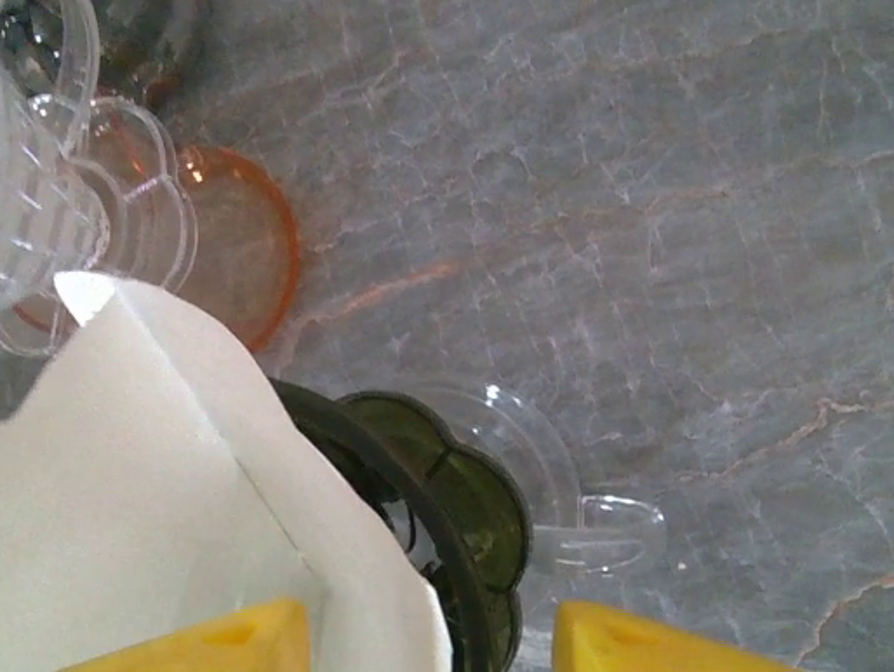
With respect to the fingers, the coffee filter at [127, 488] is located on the left.
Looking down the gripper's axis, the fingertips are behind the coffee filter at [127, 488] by 0.02 metres.
